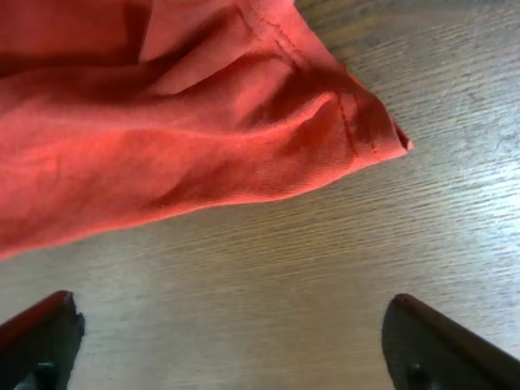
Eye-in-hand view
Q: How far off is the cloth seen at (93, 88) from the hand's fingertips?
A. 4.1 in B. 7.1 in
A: A
